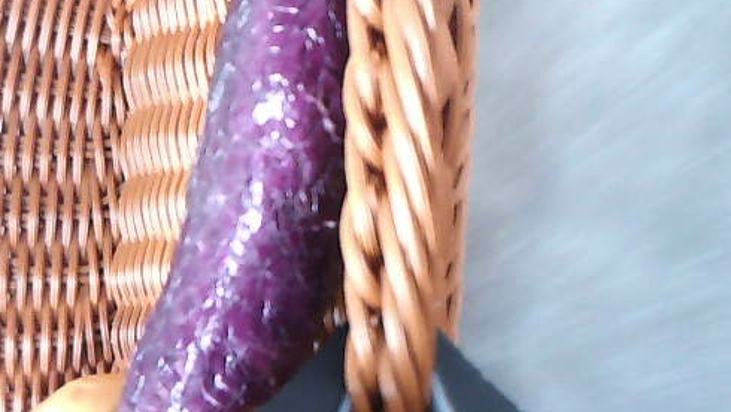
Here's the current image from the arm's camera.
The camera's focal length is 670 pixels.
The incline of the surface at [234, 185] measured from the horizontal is 9°.
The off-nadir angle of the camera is 36°.
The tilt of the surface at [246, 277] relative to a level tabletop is 29°.
